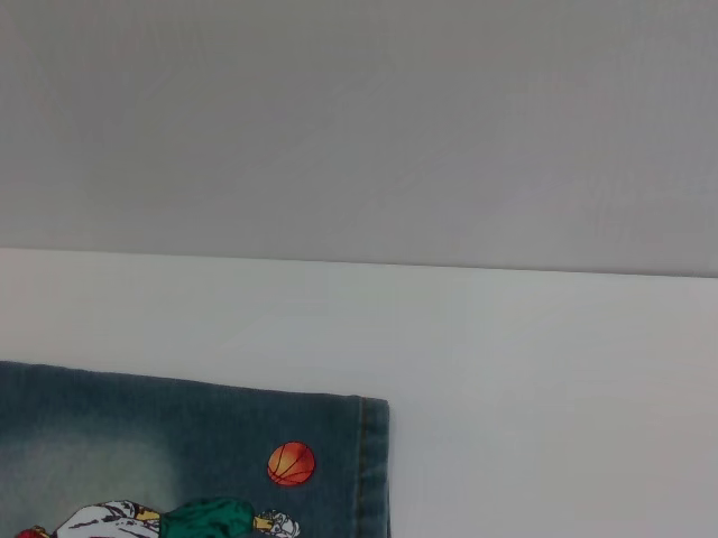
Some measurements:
**I'd like the distance from the camera to the surface at (44,288). In millimetres, please. Return JSON.**
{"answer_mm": 512}

**Okay, how far behind the surface at (242,512) does the surface at (52,284) sit? In millimetres, please. Return JSON.**
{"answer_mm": 153}

**Tell me the distance from the camera to the surface at (65,426). In millimetres, please. Return JSON.**
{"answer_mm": 405}

